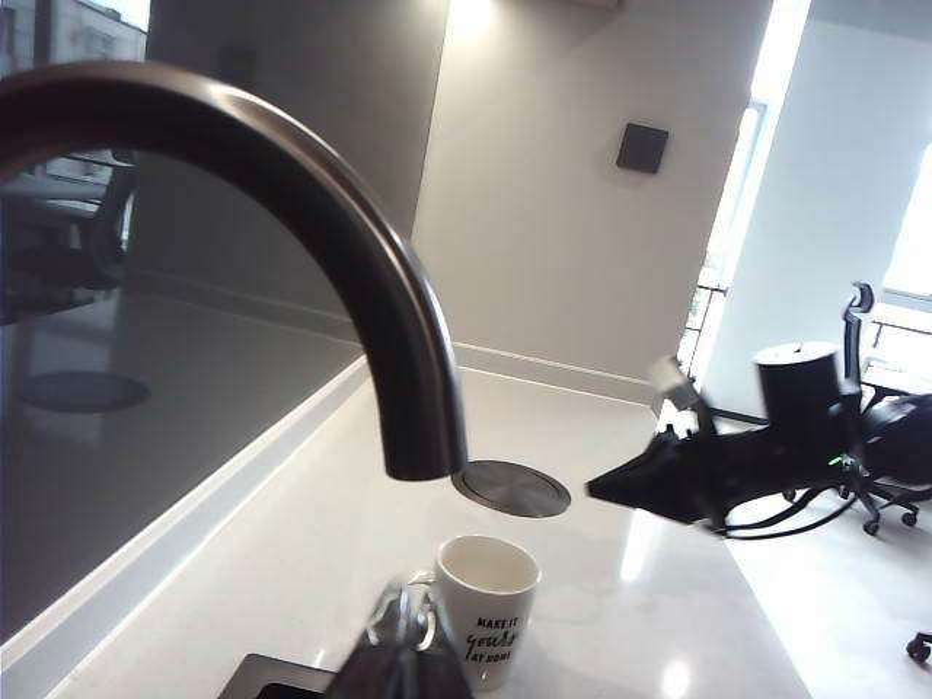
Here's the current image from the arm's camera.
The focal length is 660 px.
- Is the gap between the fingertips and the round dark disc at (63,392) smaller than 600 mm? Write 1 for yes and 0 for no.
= 1
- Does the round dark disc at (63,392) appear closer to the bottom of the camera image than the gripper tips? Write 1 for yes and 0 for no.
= 0
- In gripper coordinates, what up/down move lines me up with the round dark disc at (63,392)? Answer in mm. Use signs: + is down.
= 153
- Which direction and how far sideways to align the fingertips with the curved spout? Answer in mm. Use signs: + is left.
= 69
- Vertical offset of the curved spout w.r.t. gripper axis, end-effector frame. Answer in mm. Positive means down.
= -53
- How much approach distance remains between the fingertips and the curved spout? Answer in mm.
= 103
